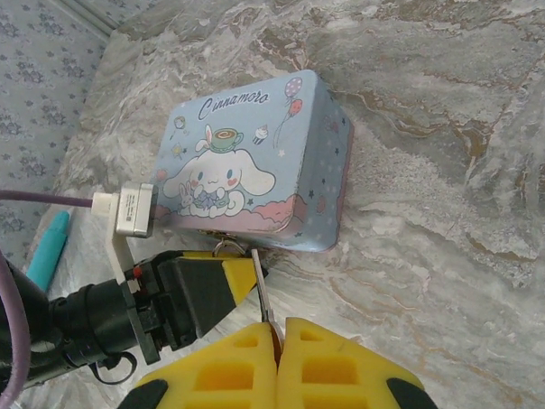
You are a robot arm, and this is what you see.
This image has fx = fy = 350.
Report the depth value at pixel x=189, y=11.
0.584 metres

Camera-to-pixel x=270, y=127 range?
0.270 metres

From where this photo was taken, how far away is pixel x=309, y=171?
0.248 metres

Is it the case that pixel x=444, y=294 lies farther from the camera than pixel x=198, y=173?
nope

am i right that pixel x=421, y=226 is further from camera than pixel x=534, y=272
yep

